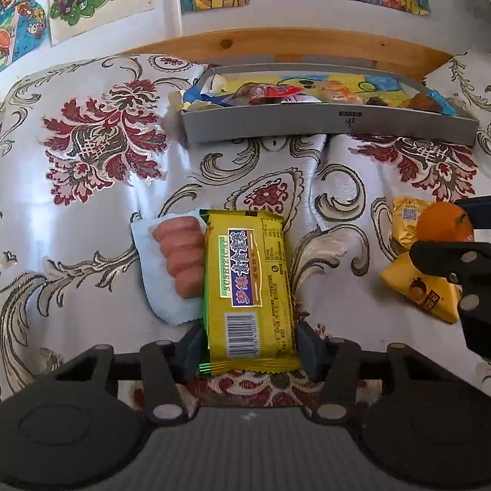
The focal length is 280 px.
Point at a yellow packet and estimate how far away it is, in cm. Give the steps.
Location: (248, 319)
Edge pixels: (204, 292), (289, 292)
Size in the image = 289 - 204 = 85 px
Actual size ~ 5.0 cm
Distance = focal length * actual size / size in the image = 280 * 5.0 / 85 = 16.5 cm
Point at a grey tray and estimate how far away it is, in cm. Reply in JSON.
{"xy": [299, 118], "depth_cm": 25.0}
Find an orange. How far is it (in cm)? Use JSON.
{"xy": [443, 222], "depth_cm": 11.9}
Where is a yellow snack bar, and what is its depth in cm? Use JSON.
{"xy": [408, 210], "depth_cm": 20.6}
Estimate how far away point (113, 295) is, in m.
0.170
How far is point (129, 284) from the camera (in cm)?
17.8
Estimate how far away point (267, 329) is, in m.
0.151
